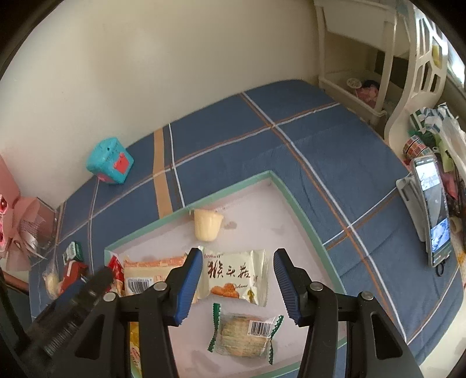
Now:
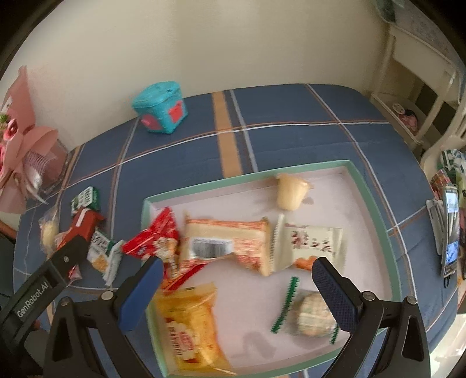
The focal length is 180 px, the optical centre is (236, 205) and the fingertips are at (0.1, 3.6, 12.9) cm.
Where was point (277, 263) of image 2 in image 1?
[201, 291]
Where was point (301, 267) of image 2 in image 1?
[219, 295]
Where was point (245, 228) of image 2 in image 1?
[165, 265]
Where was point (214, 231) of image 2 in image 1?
[141, 271]
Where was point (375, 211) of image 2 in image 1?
[305, 221]
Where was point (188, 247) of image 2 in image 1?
[126, 286]
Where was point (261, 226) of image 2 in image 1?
[180, 262]
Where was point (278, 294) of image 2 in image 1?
[207, 318]
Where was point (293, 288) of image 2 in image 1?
[217, 313]
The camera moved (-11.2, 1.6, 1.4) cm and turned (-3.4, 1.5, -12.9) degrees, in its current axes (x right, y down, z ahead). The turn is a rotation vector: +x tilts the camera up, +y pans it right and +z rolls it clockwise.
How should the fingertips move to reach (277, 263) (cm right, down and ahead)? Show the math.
Same point in image 1: (201, 291)
Lens distortion: too large to triangulate
Estimated depth ≈ 18.4 cm
Right of the camera ≈ 4.5 cm
Down from the camera ≈ 6.3 cm
From the fingertips = (right, down, depth) - fingertips = (4.5, 6.3, 18.4) - (0.1, 3.6, 12.9) = (4.4, 2.7, 5.5) cm
Between the fingers? no
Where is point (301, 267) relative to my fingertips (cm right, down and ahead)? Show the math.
Same point in image 1: (219, 295)
Lens distortion: too large to triangulate
Estimated depth ≈ 17.1 cm
Right of the camera ≈ 6.8 cm
Down from the camera ≈ 6.6 cm
From the fingertips = (right, down, depth) - fingertips = (6.8, 6.6, 17.1) - (0.1, 3.6, 12.9) = (6.7, 3.0, 4.2) cm
Between the fingers? no
